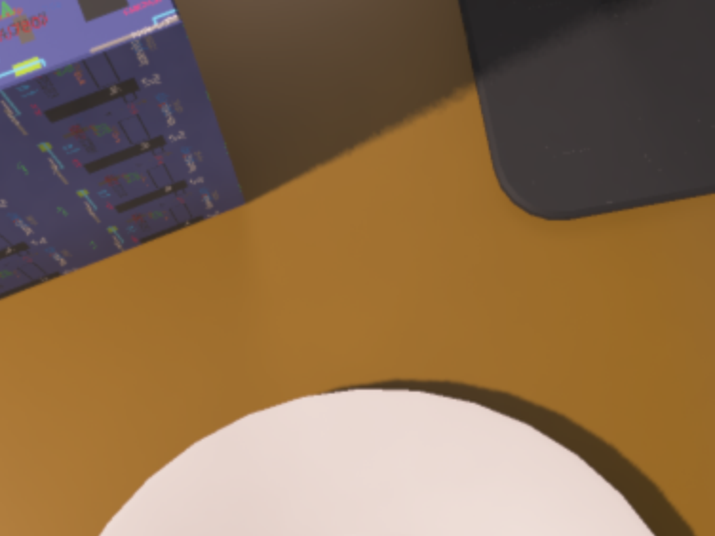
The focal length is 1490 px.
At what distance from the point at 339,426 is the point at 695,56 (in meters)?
0.20

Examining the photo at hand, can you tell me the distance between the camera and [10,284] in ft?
1.84

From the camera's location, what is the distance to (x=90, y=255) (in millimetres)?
568

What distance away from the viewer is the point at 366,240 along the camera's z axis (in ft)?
1.92

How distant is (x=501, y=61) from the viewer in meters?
0.59

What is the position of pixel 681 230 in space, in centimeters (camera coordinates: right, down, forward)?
(12.8, -1.5, 58.4)

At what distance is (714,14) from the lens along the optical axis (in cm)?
58.9

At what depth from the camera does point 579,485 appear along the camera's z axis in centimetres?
55.1

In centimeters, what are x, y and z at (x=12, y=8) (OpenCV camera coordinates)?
(-8.7, -6.6, 37.7)

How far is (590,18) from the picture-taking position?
58.9cm

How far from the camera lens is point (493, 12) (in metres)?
0.59

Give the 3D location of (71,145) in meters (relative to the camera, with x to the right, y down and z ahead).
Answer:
(-0.083, -0.036, 0.436)

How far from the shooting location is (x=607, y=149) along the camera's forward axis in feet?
1.90
